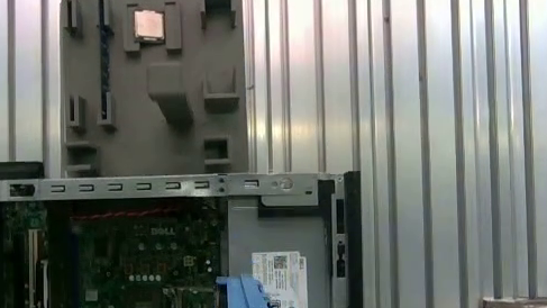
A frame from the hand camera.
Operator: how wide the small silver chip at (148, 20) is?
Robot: 3.1 cm
